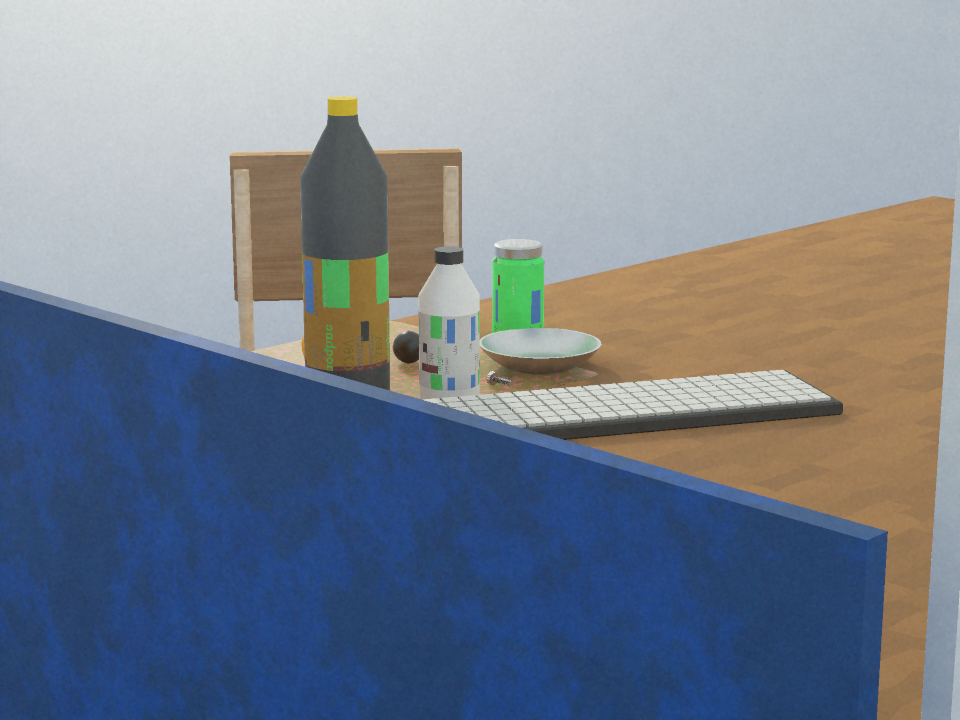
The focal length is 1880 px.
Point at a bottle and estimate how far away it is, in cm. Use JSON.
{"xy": [346, 252], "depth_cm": 187.5}
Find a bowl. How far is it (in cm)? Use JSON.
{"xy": [540, 349], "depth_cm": 211.7}
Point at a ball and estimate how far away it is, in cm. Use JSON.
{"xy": [406, 347], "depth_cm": 207.0}
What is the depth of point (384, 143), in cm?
480.8
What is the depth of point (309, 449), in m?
1.34
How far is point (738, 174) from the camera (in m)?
4.93
